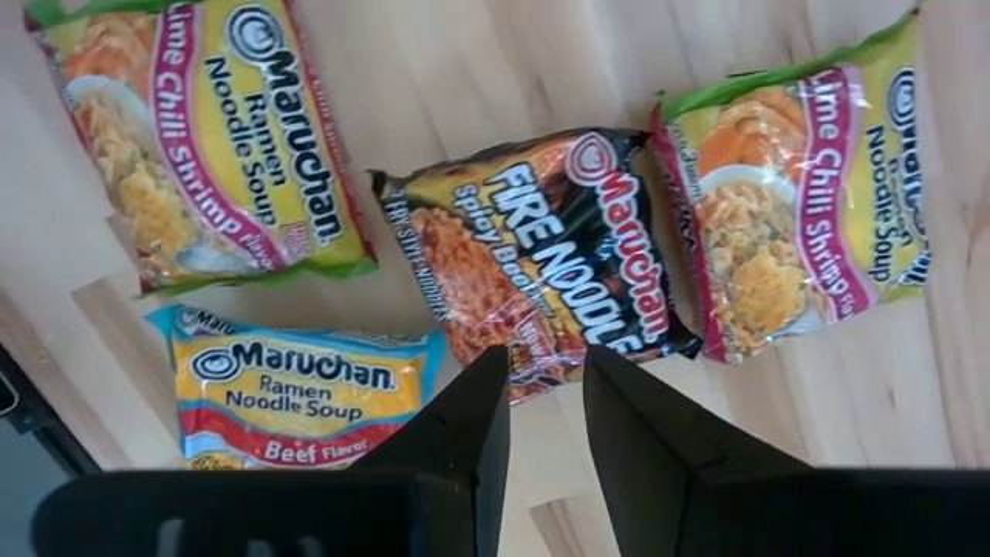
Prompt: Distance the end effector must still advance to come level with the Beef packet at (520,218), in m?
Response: 0.104

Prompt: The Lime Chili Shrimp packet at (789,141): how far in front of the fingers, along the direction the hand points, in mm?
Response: 107

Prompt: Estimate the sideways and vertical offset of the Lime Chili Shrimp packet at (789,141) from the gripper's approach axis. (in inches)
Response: right by 4.0, then up by 1.5

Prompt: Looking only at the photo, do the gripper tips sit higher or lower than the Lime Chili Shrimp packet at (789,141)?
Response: lower

